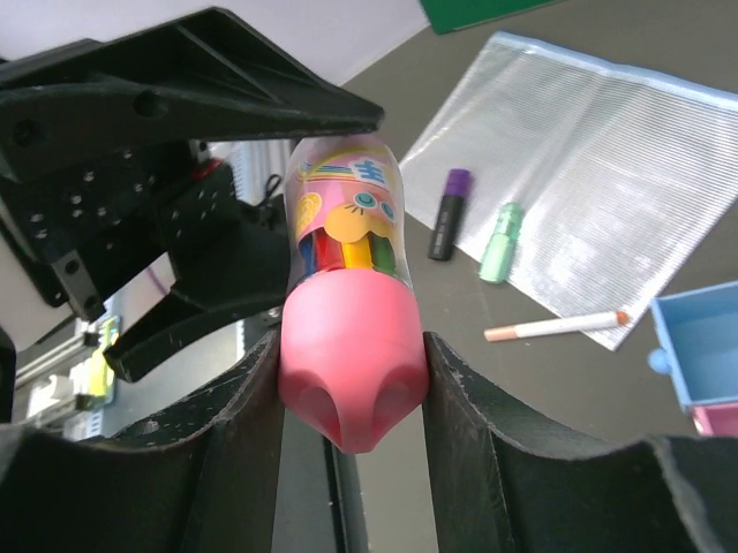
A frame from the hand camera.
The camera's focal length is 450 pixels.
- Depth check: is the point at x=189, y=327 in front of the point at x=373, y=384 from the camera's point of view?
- no
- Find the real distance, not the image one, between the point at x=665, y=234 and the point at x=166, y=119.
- 40.6 centimeters
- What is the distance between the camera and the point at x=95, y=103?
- 12.7 centimeters
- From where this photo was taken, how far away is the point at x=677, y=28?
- 43.4 centimeters
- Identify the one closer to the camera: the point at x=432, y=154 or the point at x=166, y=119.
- the point at x=166, y=119
